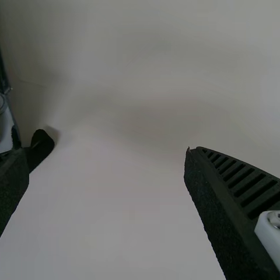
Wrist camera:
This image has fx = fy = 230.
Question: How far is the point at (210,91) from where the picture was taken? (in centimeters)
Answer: 27.6cm

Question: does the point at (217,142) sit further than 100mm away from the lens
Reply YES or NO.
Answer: YES

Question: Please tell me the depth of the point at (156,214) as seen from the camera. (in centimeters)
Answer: 24.4cm

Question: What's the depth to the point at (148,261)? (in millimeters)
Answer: 231mm

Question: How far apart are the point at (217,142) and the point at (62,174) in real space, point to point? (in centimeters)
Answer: 18.8cm

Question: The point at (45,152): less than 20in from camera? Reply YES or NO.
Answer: YES

